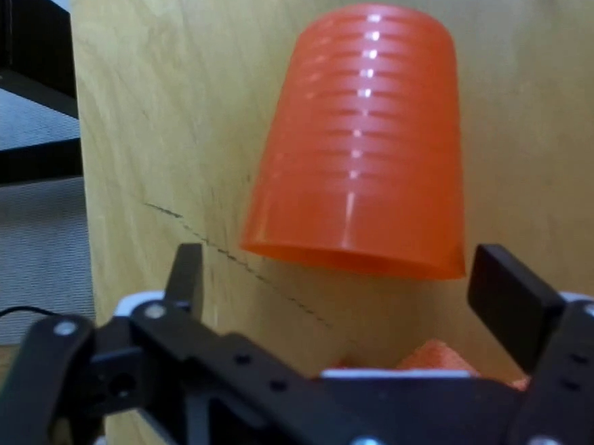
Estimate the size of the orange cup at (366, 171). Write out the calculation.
Physical size ≈ 9.8 cm
Edges: (351, 271), (392, 5)
Size in the image = √((392 − 351)² + (271 − 5)²) = 269 px
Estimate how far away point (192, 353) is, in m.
0.094
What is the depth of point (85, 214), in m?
1.176
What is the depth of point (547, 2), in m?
0.191
